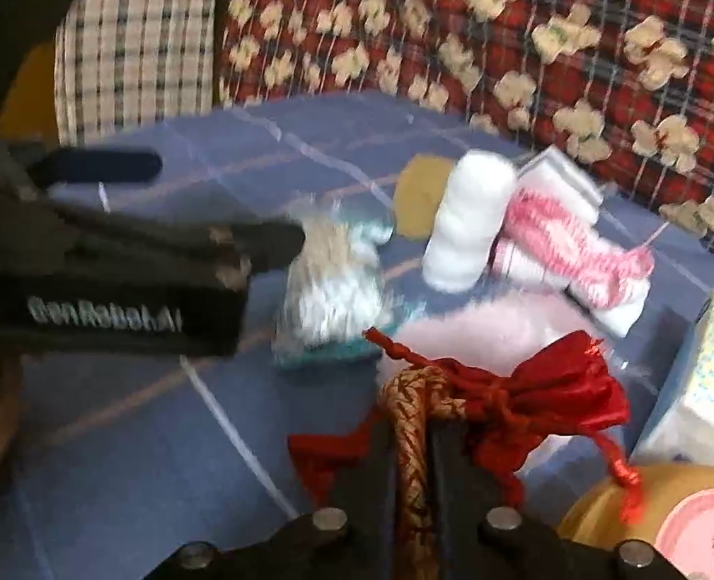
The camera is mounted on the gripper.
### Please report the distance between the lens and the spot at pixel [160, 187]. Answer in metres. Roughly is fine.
0.31 m, roughly.

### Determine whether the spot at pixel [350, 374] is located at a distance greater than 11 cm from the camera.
yes

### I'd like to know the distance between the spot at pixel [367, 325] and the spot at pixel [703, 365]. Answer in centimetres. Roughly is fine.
Around 15 cm.

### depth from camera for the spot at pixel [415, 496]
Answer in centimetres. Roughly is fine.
Maybe 9 cm.

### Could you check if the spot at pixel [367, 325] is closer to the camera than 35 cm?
yes

